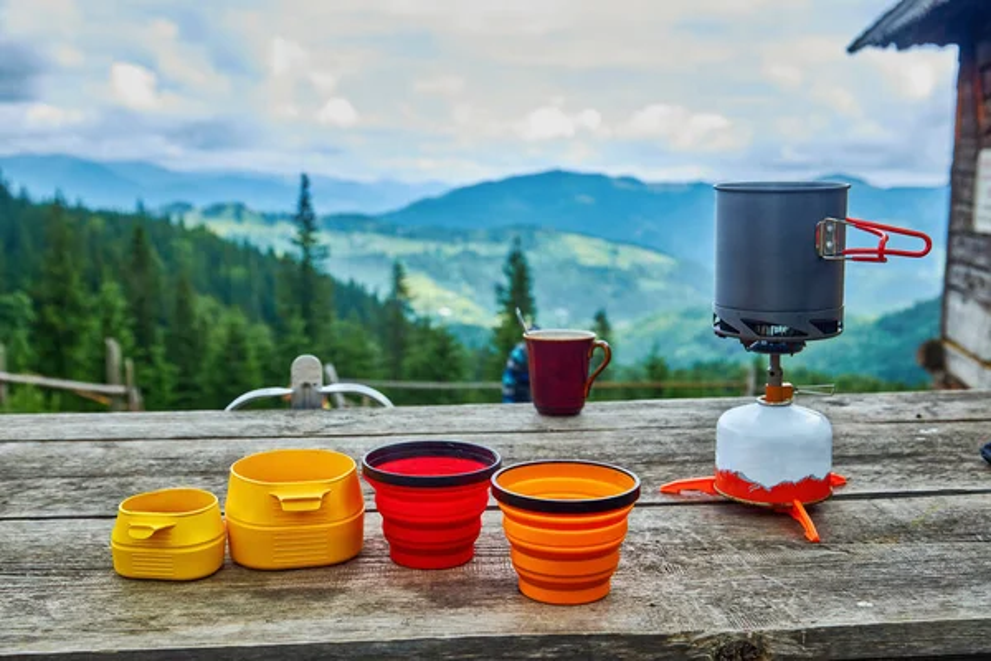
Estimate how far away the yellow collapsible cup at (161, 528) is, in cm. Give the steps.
Edge pixels: (110, 533), (226, 533)
Actual size ~ 15.2 cm
Size in pixels = 226 - 110 = 116 px
Focal length ~ 1060 px
Depth = focal length * actual size / size in pixels = 1060 * 15.2 / 116 = 138.9 cm
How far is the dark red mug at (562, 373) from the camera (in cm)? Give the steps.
Edge pixels: (527, 358), (611, 358)
Actual size ~ 18.4 cm
Size in pixels = 611 - 527 = 84 px
Depth = focal length * actual size / size in pixels = 1060 * 18.4 / 84 = 232.2 cm
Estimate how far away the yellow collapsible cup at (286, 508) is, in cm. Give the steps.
Edge pixels: (224, 508), (364, 508)
Actual size ~ 18.8 cm
Size in pixels = 364 - 224 = 140 px
Depth = focal length * actual size / size in pixels = 1060 * 18.8 / 140 = 142.3 cm
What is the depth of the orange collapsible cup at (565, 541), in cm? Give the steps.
Edge pixels: (491, 493), (640, 493)
Actual size ~ 18.2 cm
Size in pixels = 640 - 491 = 149 px
Depth = focal length * actual size / size in pixels = 1060 * 18.2 / 149 = 129.5 cm
